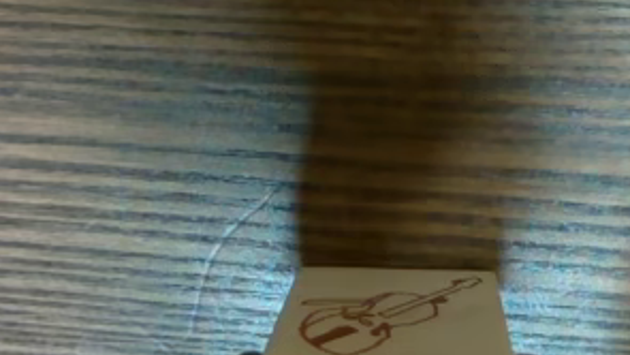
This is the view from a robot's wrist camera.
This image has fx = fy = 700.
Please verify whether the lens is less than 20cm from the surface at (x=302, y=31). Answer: yes
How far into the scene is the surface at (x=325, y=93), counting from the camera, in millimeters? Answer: 99mm
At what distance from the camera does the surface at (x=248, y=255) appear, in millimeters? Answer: 113mm
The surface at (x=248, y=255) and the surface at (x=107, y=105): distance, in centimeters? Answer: 3.1cm
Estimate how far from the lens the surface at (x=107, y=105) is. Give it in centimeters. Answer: 10.5cm
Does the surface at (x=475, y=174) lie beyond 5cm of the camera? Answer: yes
